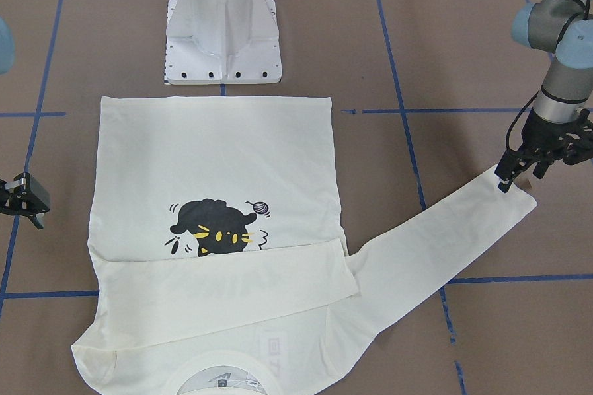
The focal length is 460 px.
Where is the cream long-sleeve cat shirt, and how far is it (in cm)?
(224, 267), 84.1 cm
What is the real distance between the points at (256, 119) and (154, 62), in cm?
28.3
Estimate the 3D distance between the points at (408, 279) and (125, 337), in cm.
51.9
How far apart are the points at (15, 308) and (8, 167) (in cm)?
29.8
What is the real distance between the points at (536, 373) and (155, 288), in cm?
68.3
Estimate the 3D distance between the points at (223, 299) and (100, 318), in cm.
21.5
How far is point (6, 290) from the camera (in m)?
0.814
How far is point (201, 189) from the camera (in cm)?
91.7
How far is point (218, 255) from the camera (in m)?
0.851
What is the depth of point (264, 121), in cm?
99.3
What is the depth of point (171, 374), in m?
0.763
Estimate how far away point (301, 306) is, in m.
0.820
